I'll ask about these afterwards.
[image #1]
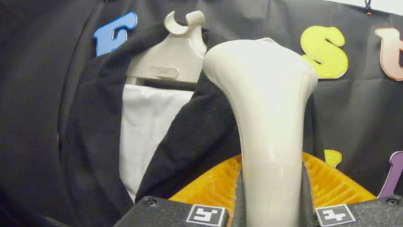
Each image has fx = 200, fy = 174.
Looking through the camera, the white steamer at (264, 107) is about 117 millimetres away.
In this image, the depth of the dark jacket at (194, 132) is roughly 212 millimetres.
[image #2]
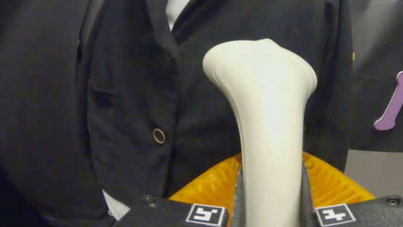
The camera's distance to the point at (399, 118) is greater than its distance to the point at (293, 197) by 477 millimetres.
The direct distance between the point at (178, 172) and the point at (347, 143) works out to 233 millimetres.
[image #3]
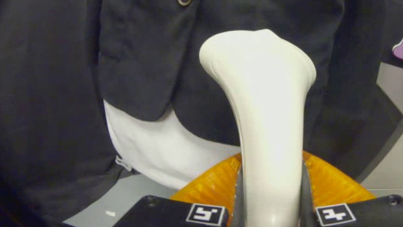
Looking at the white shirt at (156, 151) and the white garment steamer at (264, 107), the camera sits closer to the white garment steamer.
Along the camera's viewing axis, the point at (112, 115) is 331 millimetres out.
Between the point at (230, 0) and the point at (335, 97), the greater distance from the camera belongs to the point at (335, 97).
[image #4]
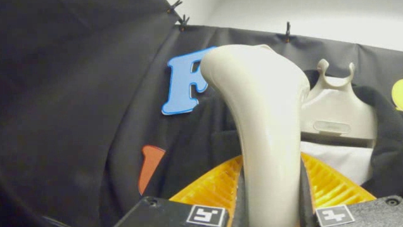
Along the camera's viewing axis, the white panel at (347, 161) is 172 millimetres out.
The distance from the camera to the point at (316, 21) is 1145 millimetres.
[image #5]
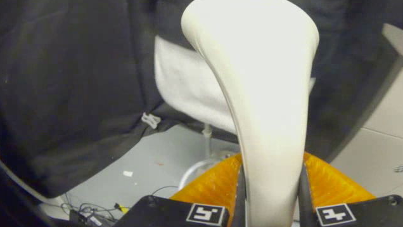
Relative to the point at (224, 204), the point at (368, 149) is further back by 211 millimetres.
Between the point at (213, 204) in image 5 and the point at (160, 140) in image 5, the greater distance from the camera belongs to the point at (160, 140) in image 5.
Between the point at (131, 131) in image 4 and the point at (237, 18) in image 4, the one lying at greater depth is the point at (237, 18) in image 4.
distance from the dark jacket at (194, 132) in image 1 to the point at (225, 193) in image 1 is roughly 113 millimetres
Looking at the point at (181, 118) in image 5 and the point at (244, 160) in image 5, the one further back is the point at (181, 118) in image 5.
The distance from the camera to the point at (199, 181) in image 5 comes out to 114 millimetres.
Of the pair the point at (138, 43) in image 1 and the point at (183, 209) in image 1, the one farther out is the point at (138, 43) in image 1.
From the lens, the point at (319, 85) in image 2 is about 228 millimetres away.
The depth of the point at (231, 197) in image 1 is 101 millimetres.
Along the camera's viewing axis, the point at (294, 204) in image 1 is 96 millimetres out.
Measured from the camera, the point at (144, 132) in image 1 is 260 millimetres away.
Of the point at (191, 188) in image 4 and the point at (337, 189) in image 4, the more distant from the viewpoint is the point at (191, 188) in image 4.
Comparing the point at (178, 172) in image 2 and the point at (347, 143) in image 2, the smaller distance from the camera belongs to the point at (347, 143) in image 2.
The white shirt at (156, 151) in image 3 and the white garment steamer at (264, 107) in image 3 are 247 millimetres apart.
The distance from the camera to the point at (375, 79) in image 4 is 554 millimetres.
